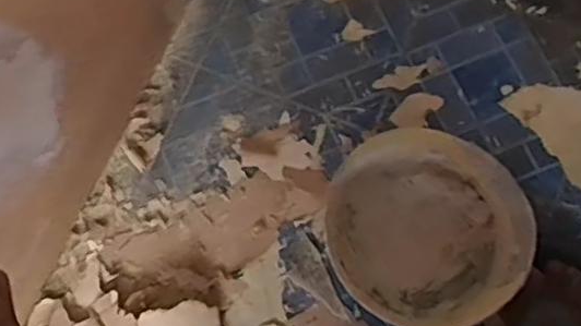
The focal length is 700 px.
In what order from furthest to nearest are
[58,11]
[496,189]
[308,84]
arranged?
[308,84]
[496,189]
[58,11]

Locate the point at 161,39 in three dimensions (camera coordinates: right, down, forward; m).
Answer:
(-0.138, -0.131, 0.739)

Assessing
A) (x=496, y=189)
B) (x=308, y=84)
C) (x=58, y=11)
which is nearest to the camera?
(x=58, y=11)

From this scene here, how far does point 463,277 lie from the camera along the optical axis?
0.695 m

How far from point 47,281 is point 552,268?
19.48 inches

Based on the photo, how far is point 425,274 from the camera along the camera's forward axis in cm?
71.2

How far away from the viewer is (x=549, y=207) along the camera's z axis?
732 mm

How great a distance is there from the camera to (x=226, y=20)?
777 millimetres

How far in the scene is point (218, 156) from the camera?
0.730 metres

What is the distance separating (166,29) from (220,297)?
0.928ft

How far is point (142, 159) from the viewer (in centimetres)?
72.6

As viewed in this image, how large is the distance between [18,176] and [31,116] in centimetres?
5.3

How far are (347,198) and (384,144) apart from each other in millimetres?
68

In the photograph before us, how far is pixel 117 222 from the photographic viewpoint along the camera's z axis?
71.1 centimetres

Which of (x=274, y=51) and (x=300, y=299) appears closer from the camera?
(x=300, y=299)

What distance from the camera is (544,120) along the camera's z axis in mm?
758

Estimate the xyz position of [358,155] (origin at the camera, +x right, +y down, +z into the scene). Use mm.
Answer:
(69, -8, 708)

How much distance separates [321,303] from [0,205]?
1.044 feet

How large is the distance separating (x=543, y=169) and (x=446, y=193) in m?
0.117

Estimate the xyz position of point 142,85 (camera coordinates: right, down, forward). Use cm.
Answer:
(-15.7, -8.2, 73.9)

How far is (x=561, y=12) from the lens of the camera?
799 mm

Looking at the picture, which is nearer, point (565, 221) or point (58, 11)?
point (58, 11)
